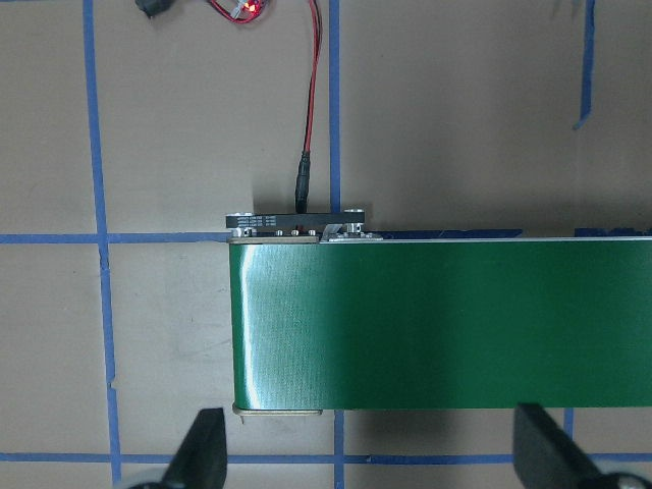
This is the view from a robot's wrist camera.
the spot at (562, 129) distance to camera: 46.2 cm
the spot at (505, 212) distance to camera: 47.2 cm
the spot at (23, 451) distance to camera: 51.0 cm
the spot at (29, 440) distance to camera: 50.9 cm
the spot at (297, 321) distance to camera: 41.3 cm
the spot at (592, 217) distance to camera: 47.0 cm
